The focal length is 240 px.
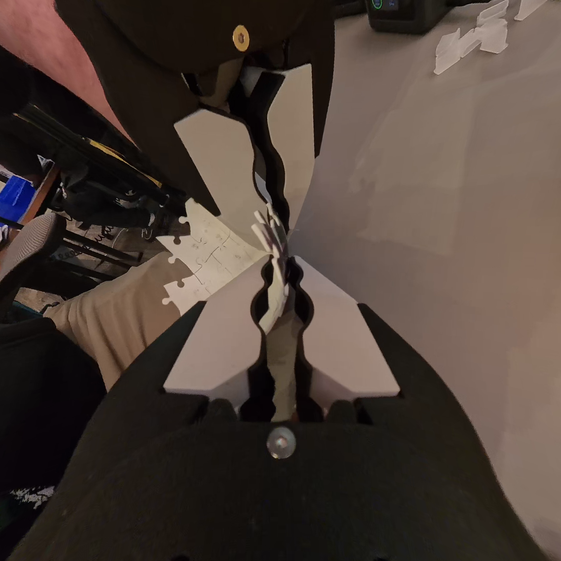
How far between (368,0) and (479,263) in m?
0.269

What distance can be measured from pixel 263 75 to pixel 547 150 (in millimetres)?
147

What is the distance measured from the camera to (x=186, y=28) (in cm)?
6.8

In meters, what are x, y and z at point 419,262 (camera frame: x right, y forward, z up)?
(0.079, 0.134, 0.010)

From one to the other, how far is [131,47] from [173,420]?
101mm

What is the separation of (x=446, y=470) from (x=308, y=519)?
0.031 meters

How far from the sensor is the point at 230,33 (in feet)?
0.243

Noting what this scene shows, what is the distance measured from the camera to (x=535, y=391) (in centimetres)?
9.5

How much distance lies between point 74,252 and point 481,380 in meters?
2.376

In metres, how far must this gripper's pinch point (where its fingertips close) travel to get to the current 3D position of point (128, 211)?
1.774

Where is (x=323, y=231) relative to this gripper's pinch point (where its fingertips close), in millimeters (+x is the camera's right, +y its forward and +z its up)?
(32, 24, 22)

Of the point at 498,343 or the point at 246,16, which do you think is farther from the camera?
the point at 498,343

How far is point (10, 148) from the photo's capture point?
1.036 meters

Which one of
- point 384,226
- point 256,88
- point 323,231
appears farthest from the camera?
point 323,231

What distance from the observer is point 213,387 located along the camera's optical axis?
6.4cm

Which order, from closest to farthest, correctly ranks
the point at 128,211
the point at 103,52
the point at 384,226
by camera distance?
the point at 103,52
the point at 384,226
the point at 128,211

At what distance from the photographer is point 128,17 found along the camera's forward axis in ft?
0.200

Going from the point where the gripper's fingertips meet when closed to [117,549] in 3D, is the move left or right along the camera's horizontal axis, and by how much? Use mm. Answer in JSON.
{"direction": "left", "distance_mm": 26}

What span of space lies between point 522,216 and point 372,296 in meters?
0.081

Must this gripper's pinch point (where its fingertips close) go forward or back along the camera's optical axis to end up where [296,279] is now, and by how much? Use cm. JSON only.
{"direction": "back", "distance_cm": 3.4}

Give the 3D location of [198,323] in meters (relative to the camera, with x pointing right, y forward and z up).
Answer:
(-0.029, 0.084, -0.015)

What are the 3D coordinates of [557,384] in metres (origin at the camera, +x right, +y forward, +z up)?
(0.109, 0.093, -0.041)

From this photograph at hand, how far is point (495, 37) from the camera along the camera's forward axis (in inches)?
6.44

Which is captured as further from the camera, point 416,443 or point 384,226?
point 384,226

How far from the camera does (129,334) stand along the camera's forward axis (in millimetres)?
294

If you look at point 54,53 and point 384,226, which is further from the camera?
point 384,226

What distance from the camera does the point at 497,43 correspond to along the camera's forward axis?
0.163 metres
